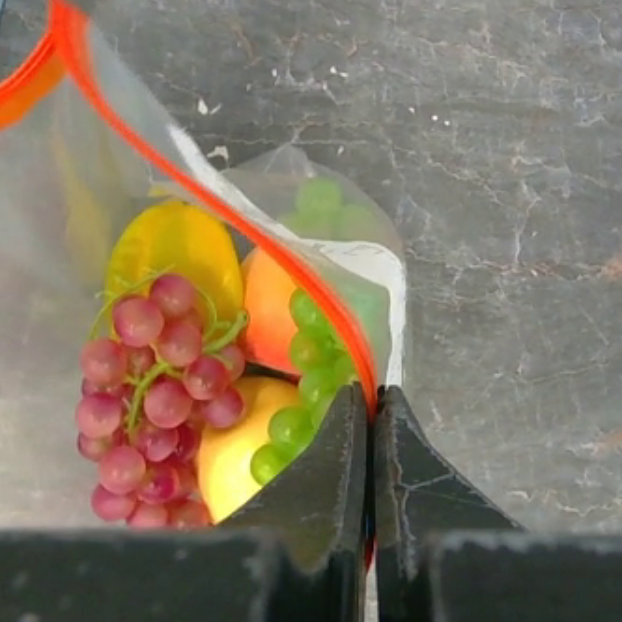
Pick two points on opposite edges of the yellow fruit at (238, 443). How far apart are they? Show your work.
Real size ≈ 5.8 cm
Endpoints: (209, 511), (268, 378)
Size in pixels = √((268 - 209)² + (511 - 378)²) = 145 px
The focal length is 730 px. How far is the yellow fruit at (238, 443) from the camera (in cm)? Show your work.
Distance from the camera = focal length · real size / size in pixels = 730 · 5.8 / 145 = 29.2 cm
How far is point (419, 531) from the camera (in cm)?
7.9
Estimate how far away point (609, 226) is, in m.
0.419
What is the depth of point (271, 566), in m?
0.038
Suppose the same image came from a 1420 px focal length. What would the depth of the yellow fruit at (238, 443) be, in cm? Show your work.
Distance from the camera = focal length · real size / size in pixels = 1420 · 5.8 / 145 = 56.8 cm
